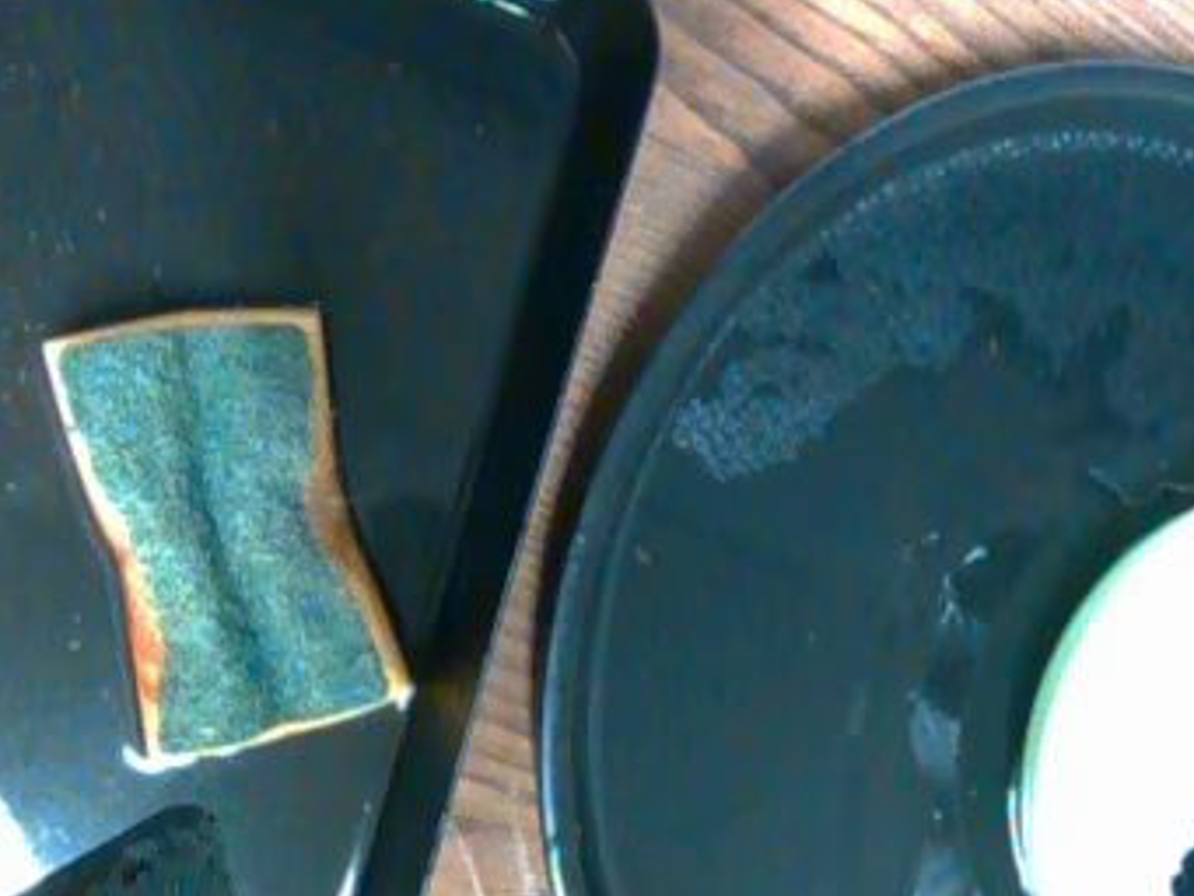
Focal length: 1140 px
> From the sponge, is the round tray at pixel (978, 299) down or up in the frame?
Up.
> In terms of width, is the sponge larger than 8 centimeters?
No.
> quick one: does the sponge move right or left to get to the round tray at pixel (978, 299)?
Right.
